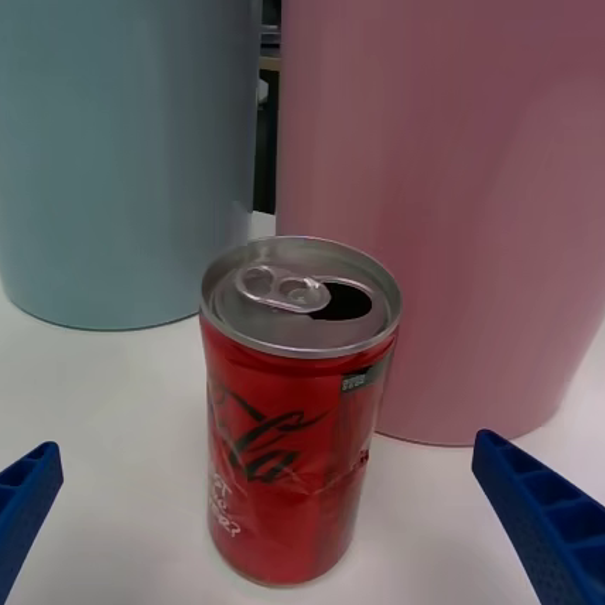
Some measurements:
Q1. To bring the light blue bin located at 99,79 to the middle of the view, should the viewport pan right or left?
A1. Left.

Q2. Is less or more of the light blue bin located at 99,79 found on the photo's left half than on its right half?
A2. More.

